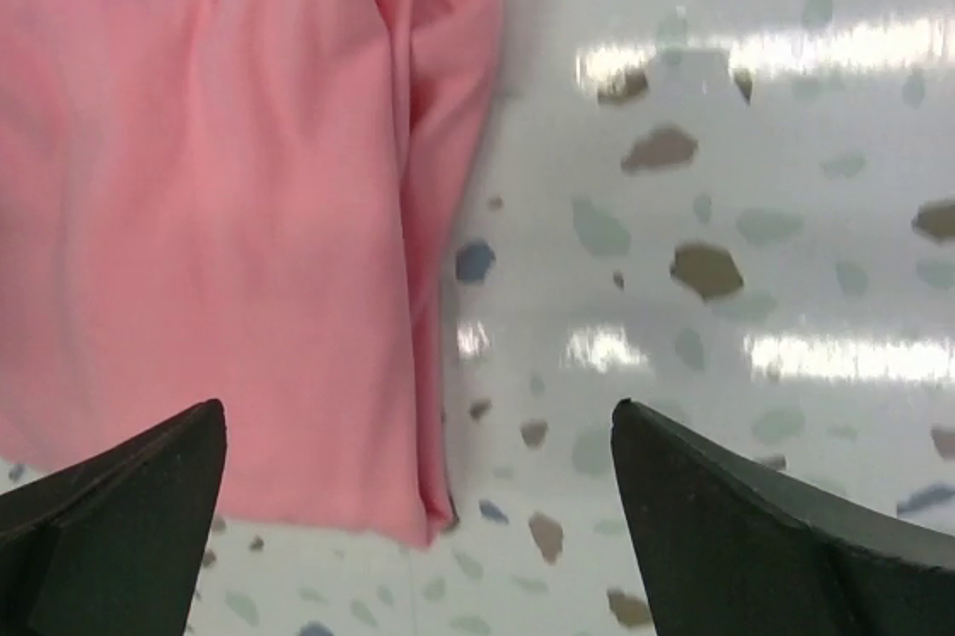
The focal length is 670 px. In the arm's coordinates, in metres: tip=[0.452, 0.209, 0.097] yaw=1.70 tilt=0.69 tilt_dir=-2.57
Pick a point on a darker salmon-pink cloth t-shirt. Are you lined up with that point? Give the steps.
Darker salmon-pink cloth t-shirt: pixel (191, 157)
Spot straight below the gripper: (502, 330)
Gap right in the image ≈ -0.096 m
Gap up in the image ≈ 0.056 m
Image right, in the arm's axes = (cos(yaw), sin(yaw)) = (cos(1.70), sin(1.70)) = (-0.129, 0.992)
Image up, in the arm's axes = (-sin(yaw), cos(yaw)) = (-0.992, -0.129)
Move = gap right × image right + gap up × image up = -0.096 × (-0.129, 0.992) + 0.056 × (-0.992, -0.129) = (-0.043, -0.102) m
New position = tip + move = (0.452, 0.209) + (-0.043, -0.102) = (0.409, 0.107) m
Distance to move = √((-0.043)² + (-0.102)²) = 0.111 m
Lined up (within 0.02 m)? 0.111 ≥ 0.02, so no
